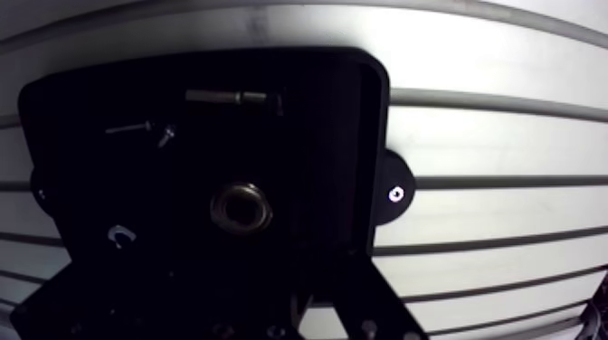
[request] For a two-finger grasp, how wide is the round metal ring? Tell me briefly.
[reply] Best guess: 3.3cm.
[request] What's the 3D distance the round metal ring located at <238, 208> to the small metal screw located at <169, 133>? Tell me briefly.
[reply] roughly 5.4cm
